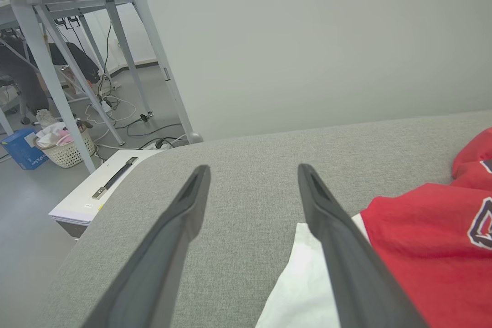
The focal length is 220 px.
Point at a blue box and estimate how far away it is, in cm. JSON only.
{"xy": [27, 155], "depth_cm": 119.1}
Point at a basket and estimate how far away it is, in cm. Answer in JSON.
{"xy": [64, 154], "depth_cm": 111.0}
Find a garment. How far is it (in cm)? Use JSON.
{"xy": [452, 233], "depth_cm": 18.9}
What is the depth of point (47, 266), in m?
0.73
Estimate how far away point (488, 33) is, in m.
0.46
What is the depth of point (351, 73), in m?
0.55
